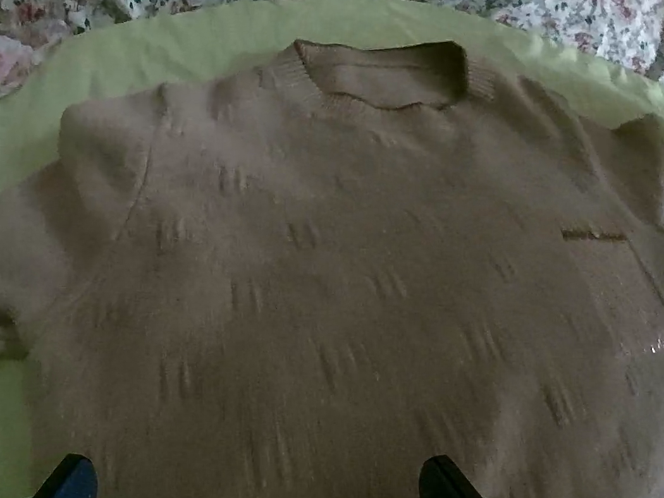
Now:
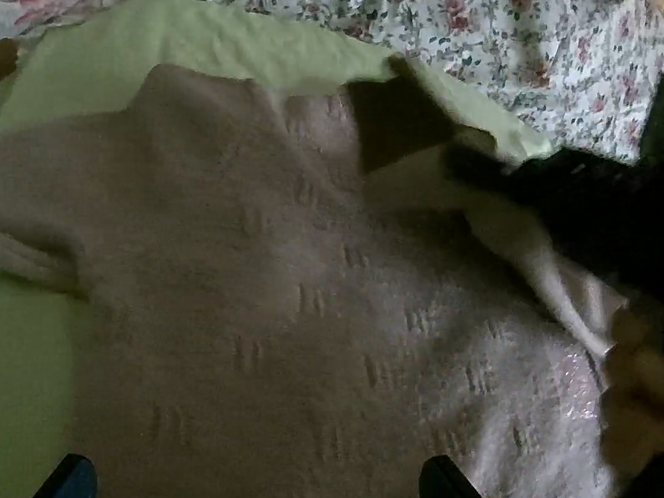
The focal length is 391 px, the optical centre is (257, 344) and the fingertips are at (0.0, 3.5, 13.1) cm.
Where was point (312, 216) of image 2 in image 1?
[241, 204]
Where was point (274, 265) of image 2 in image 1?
[201, 272]
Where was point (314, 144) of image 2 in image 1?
[248, 123]
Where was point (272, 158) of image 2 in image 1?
[190, 158]
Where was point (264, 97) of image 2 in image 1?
[181, 96]
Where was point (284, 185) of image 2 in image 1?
[206, 181]
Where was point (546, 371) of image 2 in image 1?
[586, 307]
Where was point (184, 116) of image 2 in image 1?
[96, 149]
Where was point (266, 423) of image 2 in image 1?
[199, 448]
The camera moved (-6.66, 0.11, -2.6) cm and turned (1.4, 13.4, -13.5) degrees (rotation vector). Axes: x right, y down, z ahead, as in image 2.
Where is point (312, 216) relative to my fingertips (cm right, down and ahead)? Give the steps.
Same point in image 1: (241, 204)
Lens distortion: small
Corrected for the turn = (241, 204) rotated by (-1.4, -13.4, 13.5) degrees = (182, 200)
Parallax in x = 182 − 312 = -130 px
Pixels from centre = 182 − 257 = -75 px
Depth = (focal length × move right − pixels from centre × move ahead) / parallax = (391 × (-6.66) − (-75) × (-2.6)) / (-130) = (-2604.06 − 195) / (-130) = -2799.06 / (-130) = 21.5 cm
Right of the camera ≈ 3.1 cm
Down from the camera ≈ -7.4 cm
Offset = (right, down, depth) − fingertips = (3.1, -7.4, 21.5) − (0.0, 3.5, 13.1) = (3.1, -10.9, 8.4) cm
Between the fingers? no
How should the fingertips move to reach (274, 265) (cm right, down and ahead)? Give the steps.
Same point in image 1: (201, 272)
Lens distortion: small
Corrected for the turn = (201, 272) rotated by (-1.4, -13.4, 13.5) degrees = (123, 255)
Parallax in x = 123 − 274 = -151 px
Pixels from centre = 123 − 257 = -134 px
Depth = (focal length × move right − pixels from centre × move ahead) / parallax = (391 × (-6.66) − (-134) × (-2.6)) / (-151) = (-2604.06 − 348.4) / (-151) = -2952.46 / (-151) = 19.6 cm
Right of the camera = (x − centre x) × depth / focal length = (274 − 257) × 19.6 / 391 = 0.9 cm
Down from the camera = (y − centre y) × depth / focal length = (265 − 344) × 19.6 / 391 = -4.0 cm
Offset = (right, down, depth) − fingertips = (0.9, -4.0, 19.6) − (0.0, 3.5, 13.1) = (0.9, -7.5, 6.5) cm
Between the fingers? no
